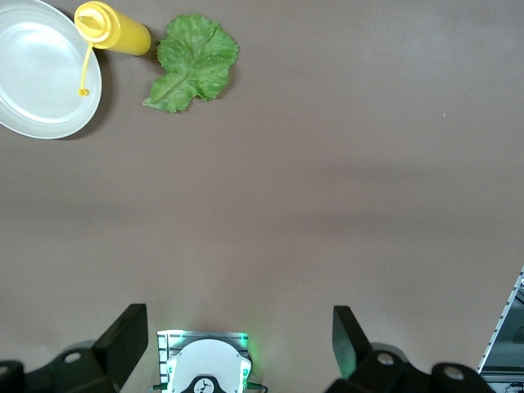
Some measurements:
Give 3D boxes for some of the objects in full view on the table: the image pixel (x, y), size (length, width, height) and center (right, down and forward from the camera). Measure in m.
green lettuce leaf: [196, 56], [0.152, 0.110, 0.021], [-0.107, -0.195, 0.490] m

